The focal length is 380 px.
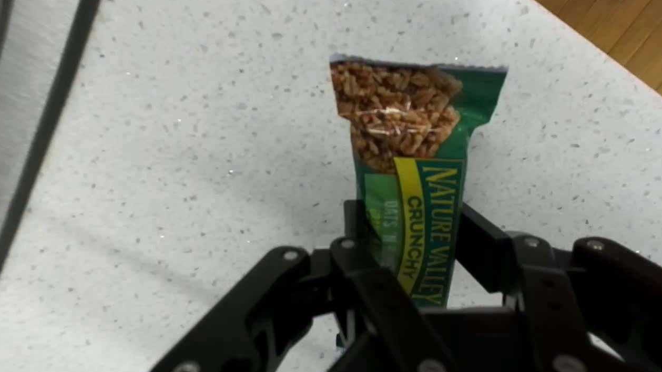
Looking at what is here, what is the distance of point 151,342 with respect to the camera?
236 mm

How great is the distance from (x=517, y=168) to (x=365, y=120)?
10.6cm

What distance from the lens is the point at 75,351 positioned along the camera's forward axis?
0.782 feet

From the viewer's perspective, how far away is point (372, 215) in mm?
145

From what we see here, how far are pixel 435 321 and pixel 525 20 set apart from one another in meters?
0.149

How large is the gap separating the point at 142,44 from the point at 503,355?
0.187m

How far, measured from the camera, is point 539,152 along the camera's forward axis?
0.193 metres

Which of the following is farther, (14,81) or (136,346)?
(136,346)

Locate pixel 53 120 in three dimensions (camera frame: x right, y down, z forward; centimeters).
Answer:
(-13.6, -3.2, 18.9)

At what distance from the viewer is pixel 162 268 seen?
0.715 feet

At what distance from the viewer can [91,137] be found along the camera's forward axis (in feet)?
0.632

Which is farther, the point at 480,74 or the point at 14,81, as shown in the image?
the point at 14,81

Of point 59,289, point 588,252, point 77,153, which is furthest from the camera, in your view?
point 59,289

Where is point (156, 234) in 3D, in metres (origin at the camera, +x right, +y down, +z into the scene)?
(-0.095, 0.026, 0.211)

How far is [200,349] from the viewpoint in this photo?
3.29 inches

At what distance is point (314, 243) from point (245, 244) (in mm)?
38

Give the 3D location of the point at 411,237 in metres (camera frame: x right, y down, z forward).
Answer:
(0.030, 0.019, 0.144)

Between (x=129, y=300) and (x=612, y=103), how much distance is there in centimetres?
27.9

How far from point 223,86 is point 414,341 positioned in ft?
0.490

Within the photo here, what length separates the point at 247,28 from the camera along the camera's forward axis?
6.88 inches

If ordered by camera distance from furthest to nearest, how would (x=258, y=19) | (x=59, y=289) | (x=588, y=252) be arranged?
(x=59, y=289) > (x=258, y=19) > (x=588, y=252)

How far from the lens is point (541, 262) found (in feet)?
0.351

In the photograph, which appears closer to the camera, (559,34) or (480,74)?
(480,74)
